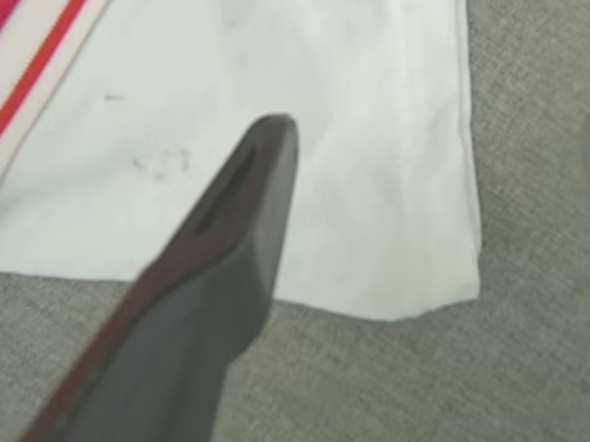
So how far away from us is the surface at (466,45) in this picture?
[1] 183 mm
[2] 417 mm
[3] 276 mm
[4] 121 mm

[1] 183 mm

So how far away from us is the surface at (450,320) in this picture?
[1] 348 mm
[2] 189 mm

[2] 189 mm

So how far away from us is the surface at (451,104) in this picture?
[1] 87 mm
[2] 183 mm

[2] 183 mm

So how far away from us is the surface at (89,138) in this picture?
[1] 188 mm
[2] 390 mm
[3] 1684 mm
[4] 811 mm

[1] 188 mm

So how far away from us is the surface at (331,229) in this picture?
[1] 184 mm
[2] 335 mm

[1] 184 mm

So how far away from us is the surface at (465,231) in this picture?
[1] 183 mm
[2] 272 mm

[1] 183 mm

